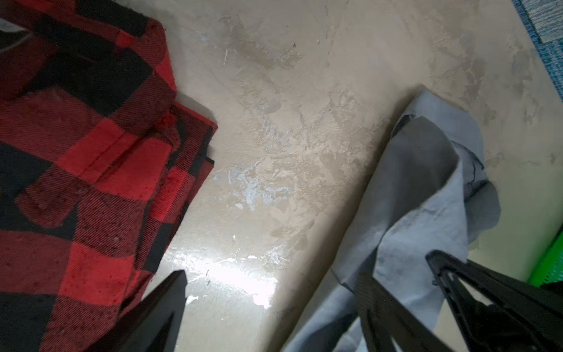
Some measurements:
Input: left or right of the jaws: the red-and-black plaid shirt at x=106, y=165
Output: Left.
Input: What is the lateral distance, with direction, from the gripper tips to the grey cloth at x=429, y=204? A rough figure will do.
Output: Right: 136 mm.
Input: How deep is the red-and-black plaid shirt relative to the fingertips, in the gripper's pointing direction? A rough figure will do.
Output: About 43 mm.
